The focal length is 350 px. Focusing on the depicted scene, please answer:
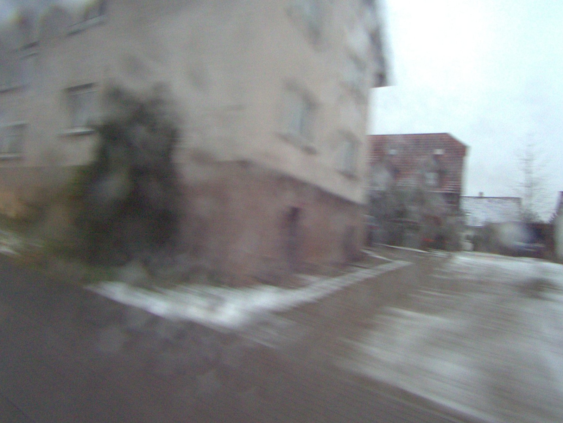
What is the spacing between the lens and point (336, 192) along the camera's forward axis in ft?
38.2

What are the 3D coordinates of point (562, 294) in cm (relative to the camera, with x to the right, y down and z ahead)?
(724, 206, 855)

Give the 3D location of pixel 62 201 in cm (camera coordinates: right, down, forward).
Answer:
(-389, -16, 640)

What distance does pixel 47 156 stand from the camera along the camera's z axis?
11.0m

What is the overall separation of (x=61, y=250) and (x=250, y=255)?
3.64m

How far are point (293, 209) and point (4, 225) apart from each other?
27.4 feet

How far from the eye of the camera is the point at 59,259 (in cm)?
637

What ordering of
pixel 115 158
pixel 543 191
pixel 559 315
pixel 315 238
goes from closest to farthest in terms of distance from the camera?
1. pixel 115 158
2. pixel 559 315
3. pixel 315 238
4. pixel 543 191

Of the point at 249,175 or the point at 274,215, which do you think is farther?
the point at 274,215

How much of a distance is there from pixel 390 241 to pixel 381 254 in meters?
6.10

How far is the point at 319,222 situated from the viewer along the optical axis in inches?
405

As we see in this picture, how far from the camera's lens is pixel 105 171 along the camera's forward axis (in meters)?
5.76

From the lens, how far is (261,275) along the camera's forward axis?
298 inches

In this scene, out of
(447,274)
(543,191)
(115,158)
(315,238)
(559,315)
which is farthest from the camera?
(543,191)

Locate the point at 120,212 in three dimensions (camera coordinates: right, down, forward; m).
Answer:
(-2.61, 0.01, 5.78)

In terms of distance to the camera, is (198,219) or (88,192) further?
(198,219)

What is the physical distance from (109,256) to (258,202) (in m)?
2.97

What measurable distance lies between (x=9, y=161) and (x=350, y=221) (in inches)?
466

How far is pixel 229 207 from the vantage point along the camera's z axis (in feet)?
23.3

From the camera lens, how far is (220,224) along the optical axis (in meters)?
7.14

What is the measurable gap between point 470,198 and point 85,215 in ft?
186

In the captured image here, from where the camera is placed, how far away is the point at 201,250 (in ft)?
24.0

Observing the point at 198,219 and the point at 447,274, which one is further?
the point at 447,274
